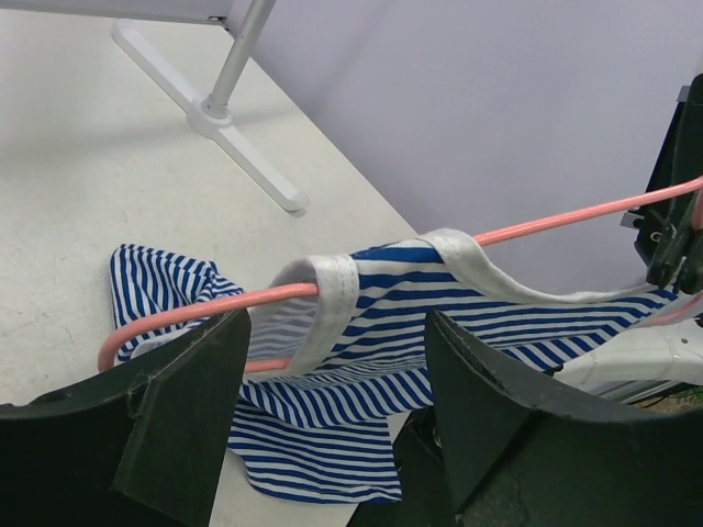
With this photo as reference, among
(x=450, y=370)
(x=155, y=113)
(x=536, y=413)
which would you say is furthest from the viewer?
(x=155, y=113)

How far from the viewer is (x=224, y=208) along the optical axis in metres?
0.544

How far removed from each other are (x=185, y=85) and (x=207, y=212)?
22.0 centimetres

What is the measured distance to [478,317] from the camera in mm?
178

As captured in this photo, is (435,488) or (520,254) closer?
(435,488)

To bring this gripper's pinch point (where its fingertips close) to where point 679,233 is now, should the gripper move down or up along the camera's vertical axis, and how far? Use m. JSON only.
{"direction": "up", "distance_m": 0.034}

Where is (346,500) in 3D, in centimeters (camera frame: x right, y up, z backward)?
(-0.3, -22.3, -41.3)

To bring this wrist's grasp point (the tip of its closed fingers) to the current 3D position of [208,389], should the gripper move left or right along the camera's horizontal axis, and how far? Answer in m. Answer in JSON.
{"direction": "left", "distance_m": 0.031}

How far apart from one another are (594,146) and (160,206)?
0.627 m

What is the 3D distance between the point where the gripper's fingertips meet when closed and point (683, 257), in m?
0.173

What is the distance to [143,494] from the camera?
77 mm

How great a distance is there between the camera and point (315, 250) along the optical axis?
0.599 meters

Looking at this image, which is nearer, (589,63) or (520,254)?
(589,63)

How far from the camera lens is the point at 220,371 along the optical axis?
4.70 inches

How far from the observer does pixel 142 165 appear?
0.505 meters

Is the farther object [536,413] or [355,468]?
[355,468]

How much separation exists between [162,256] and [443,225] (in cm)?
55.2

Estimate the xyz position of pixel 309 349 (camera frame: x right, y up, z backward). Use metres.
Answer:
(-0.014, -0.028, -0.151)

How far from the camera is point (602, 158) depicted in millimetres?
661

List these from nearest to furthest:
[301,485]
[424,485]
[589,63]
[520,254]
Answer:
[301,485] → [424,485] → [589,63] → [520,254]

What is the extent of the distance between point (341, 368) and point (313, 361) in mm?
33

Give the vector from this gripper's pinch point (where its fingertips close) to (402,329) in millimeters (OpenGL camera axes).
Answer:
(26, -7, -17)

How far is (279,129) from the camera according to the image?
72.1 cm

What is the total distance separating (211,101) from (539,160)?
51.5cm

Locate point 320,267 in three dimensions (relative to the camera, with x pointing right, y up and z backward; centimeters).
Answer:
(-0.8, 0.0, -12.4)

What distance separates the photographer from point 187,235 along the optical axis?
48.5 centimetres
